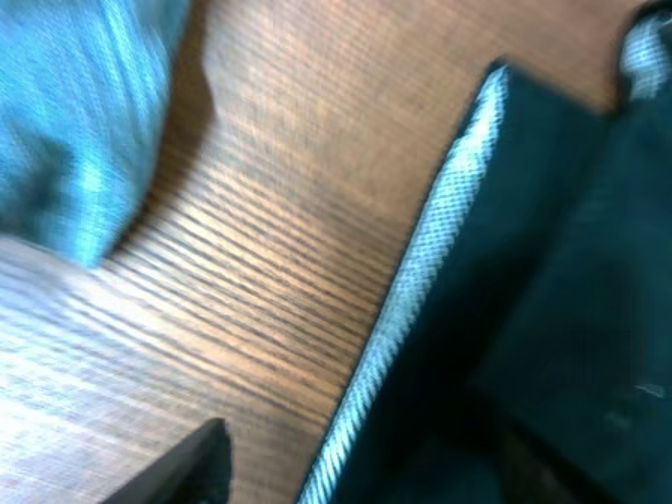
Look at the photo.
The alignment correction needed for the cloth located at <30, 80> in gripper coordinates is 5 centimetres to the left and 7 centimetres up.
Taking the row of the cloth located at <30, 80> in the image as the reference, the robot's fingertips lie below it.
